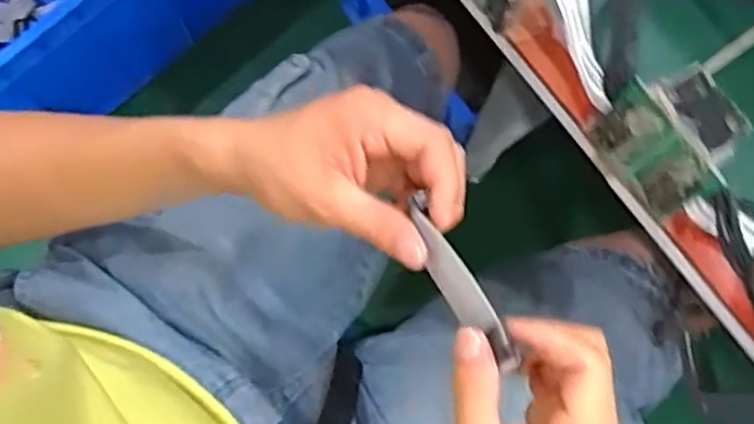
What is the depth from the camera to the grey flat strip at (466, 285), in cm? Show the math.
Opposite edges: (408, 199), (512, 372)
Actual span across the line of sight ≈ 10.0 cm
Span in pixels = √((512 − 408)² + (372 − 199)²) = 202 px
Focal length ≈ 720 px
Distance from the camera = focal length × actual span ÷ span in pixels = 720 × 10.0 ÷ 202 = 35.6 cm
